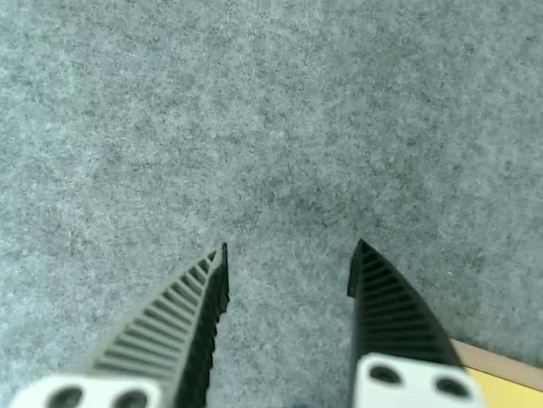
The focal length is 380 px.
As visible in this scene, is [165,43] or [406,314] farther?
[165,43]

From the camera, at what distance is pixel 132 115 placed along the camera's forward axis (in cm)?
18.1

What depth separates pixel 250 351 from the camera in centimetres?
18.5

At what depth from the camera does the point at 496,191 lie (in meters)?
0.20

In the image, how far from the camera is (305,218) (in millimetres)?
187

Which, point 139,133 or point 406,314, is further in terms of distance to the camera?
point 139,133

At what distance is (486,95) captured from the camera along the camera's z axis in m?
0.20

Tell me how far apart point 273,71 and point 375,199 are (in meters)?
0.08

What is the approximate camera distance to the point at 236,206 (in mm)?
183

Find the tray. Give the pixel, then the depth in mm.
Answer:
(501, 366), 184 mm

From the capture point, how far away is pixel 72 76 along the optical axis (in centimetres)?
17.9

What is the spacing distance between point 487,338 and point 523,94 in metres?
0.12

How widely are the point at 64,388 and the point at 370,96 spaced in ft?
0.57

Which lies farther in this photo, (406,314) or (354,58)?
(354,58)

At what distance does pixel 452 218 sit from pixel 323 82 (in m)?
0.09

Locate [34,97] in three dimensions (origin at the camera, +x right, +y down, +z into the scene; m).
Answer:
(-0.104, -0.046, 0.177)

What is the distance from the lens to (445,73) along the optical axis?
0.641ft

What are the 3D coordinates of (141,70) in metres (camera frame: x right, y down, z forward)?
(-0.057, -0.060, 0.182)
